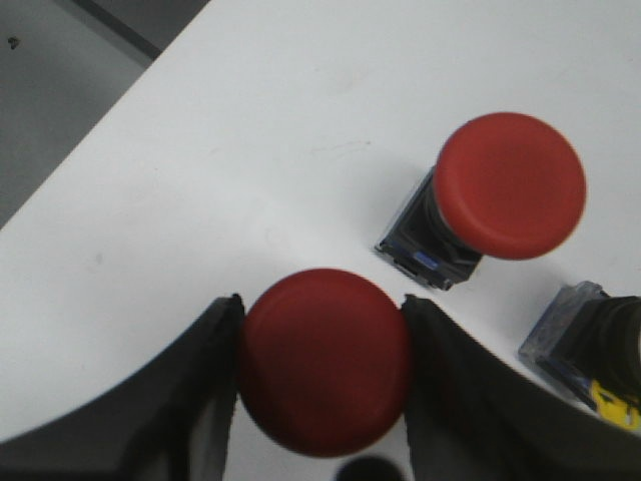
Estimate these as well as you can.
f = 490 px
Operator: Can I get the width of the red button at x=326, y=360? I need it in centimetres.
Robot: 3.8
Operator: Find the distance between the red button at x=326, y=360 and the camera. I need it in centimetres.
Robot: 10.6
